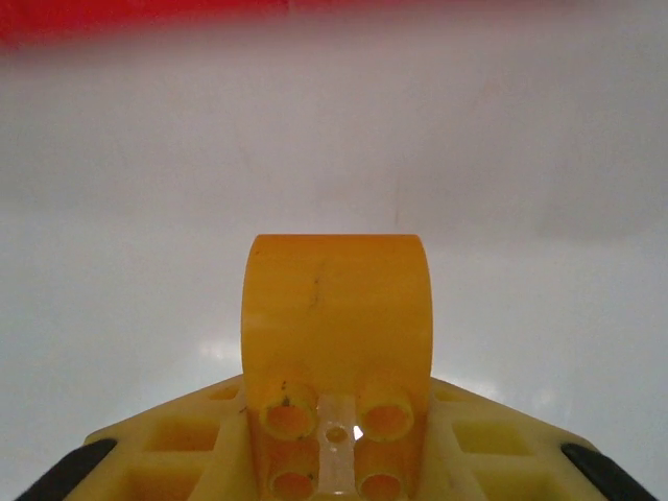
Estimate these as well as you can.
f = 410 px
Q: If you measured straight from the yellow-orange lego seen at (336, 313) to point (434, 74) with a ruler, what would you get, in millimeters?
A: It's about 131 mm.
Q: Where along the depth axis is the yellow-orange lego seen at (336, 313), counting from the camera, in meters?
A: Maybe 0.070 m.
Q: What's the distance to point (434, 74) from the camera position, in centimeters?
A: Depth: 16.5 cm.
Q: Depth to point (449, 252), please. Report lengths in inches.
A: 6.8 in from the camera.
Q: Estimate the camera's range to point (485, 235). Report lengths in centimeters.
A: The depth is 16.9 cm.
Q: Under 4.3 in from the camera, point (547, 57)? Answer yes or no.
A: no
